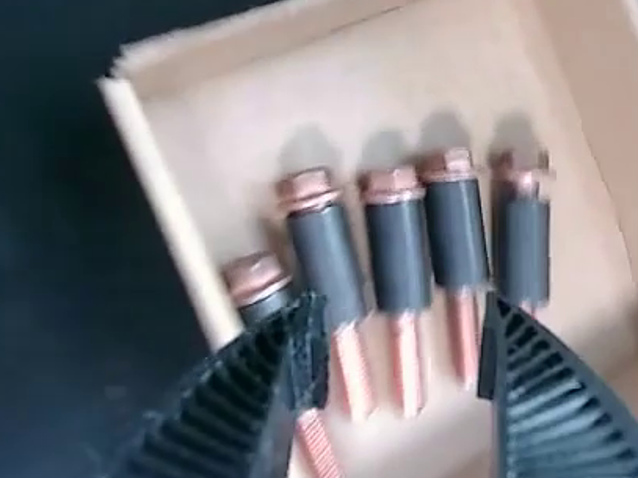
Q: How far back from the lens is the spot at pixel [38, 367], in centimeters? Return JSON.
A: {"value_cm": 20.9}
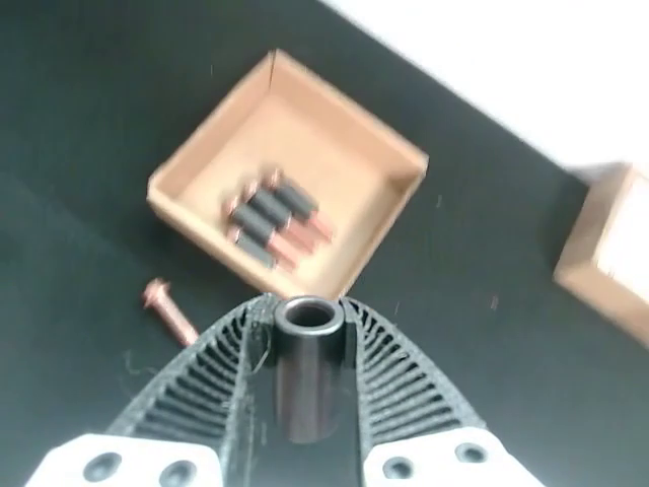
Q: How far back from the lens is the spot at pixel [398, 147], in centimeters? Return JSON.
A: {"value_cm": 37.0}
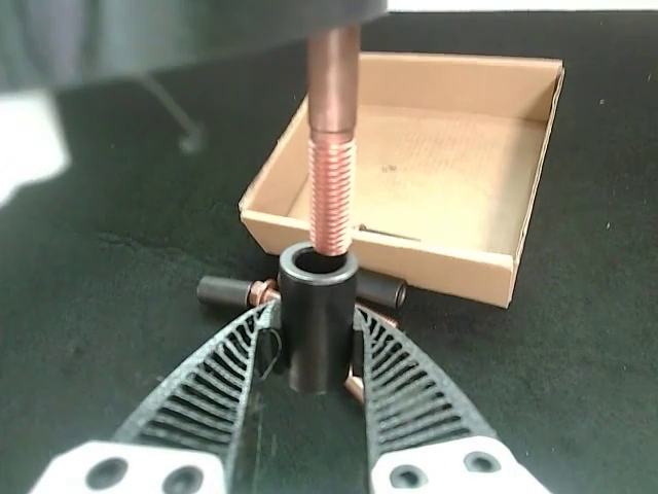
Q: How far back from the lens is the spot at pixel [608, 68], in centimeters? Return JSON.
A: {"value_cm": 33.5}
